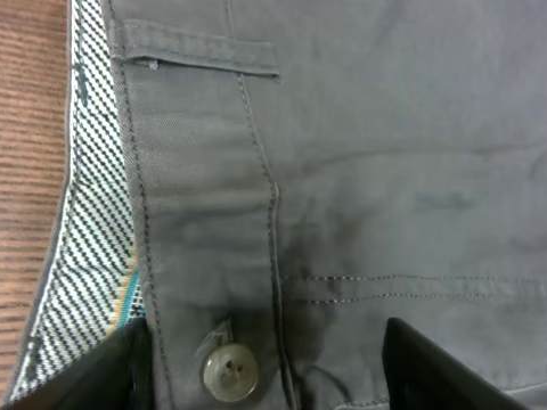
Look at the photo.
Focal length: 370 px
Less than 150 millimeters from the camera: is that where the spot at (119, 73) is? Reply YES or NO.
YES

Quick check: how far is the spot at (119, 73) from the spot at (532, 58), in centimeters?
About 19.9 centimeters

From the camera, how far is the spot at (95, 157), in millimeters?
About 101 millimeters

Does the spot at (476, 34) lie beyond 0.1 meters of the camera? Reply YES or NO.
YES

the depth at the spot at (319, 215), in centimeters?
About 13.0 centimeters

